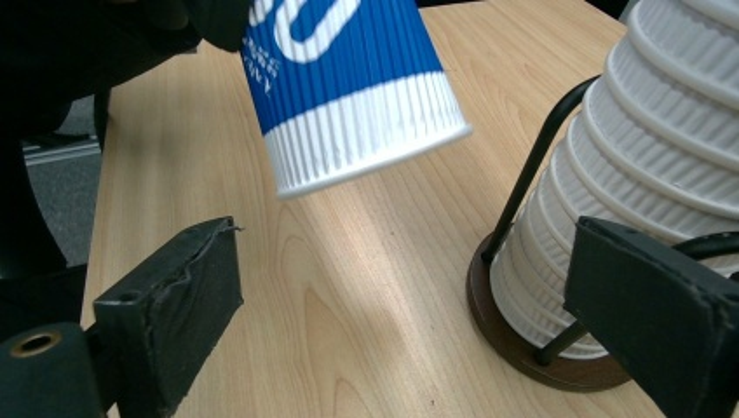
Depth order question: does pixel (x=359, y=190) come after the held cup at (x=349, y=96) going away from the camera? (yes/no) Yes
